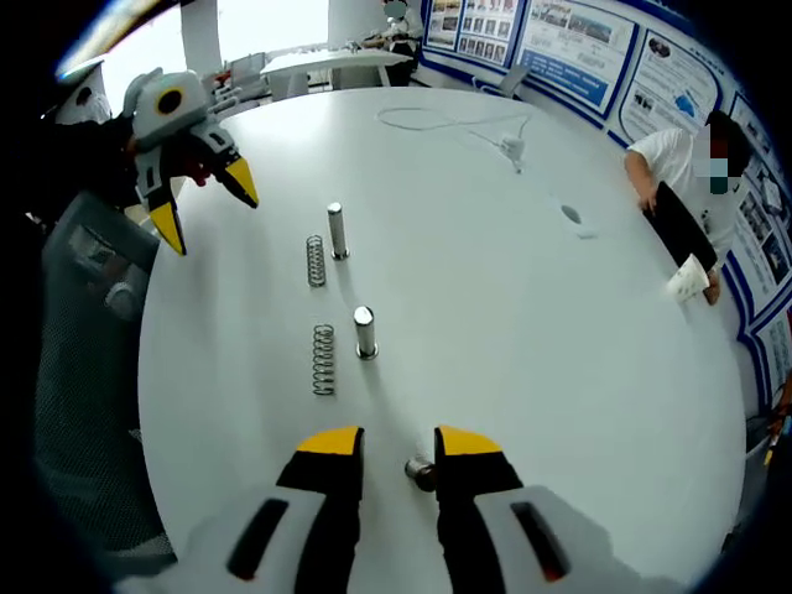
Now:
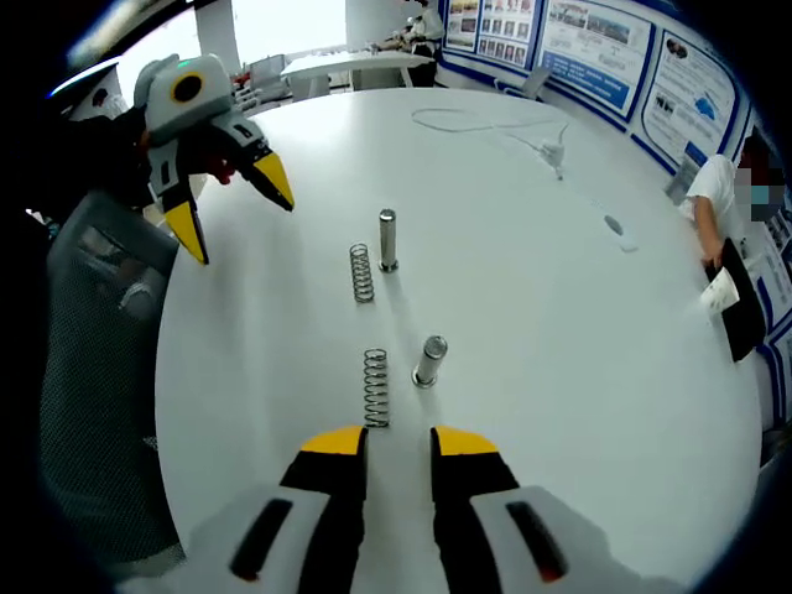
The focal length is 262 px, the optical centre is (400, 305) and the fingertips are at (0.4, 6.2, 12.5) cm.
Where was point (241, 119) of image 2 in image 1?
[216, 127]
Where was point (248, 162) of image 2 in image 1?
[220, 167]
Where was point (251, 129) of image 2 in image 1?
[224, 137]
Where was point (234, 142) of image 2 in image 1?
[209, 149]
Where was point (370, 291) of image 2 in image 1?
[323, 277]
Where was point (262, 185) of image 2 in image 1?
[233, 186]
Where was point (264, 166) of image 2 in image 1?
[234, 170]
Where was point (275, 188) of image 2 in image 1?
[243, 189]
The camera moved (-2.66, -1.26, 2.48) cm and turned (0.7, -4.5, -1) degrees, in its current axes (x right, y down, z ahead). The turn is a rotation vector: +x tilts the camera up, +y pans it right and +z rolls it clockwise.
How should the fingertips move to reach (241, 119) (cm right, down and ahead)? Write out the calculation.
Same point in image 1: (216, 127)
Lens distortion: too large to triangulate
Estimated depth: about 14.6 cm
Right of the camera: about -13.3 cm
Down from the camera: about -15.6 cm
Offset = (right, down, depth) - fingertips = (-13.3, -15.6, 14.6) - (0.4, 6.2, 12.5) = (-13.7, -21.8, 2.1) cm
Would closing now pinch that exact spot? no
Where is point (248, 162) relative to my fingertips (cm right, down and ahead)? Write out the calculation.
Same point in image 1: (220, 167)
Lens distortion: too large to triangulate
Estimated depth: about 14.3 cm
Right of the camera: about -10.9 cm
Down from the camera: about -10.3 cm
Offset = (right, down, depth) - fingertips = (-10.9, -10.3, 14.3) - (0.4, 6.2, 12.5) = (-11.3, -16.5, 1.8) cm
Would closing now pinch that exact spot? no
